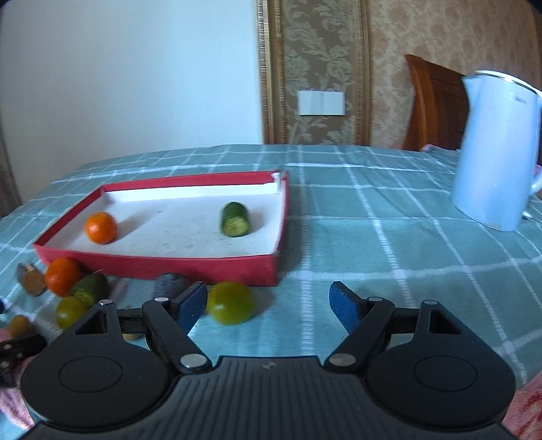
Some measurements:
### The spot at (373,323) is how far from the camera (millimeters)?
It's about 73 millimeters away.

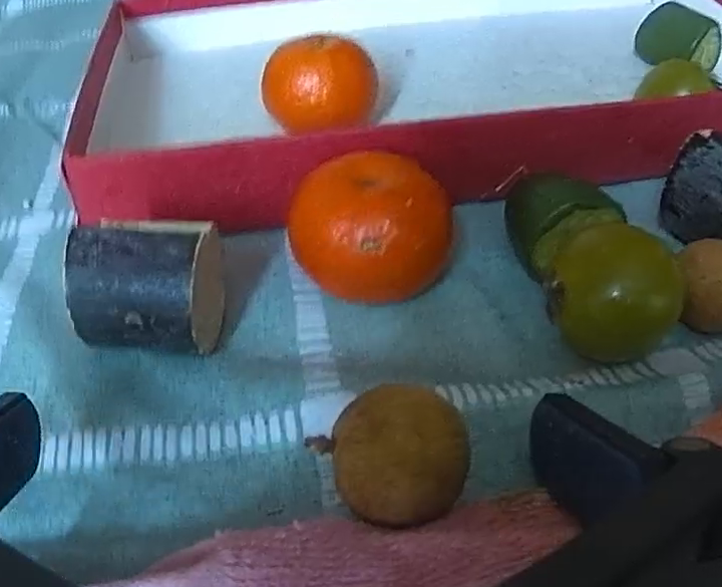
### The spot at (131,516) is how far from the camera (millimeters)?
It's about 149 millimeters away.

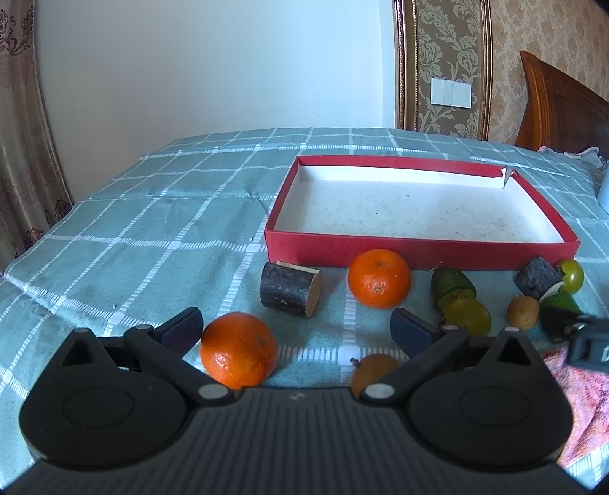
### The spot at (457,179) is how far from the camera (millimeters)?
It's about 339 millimeters away.

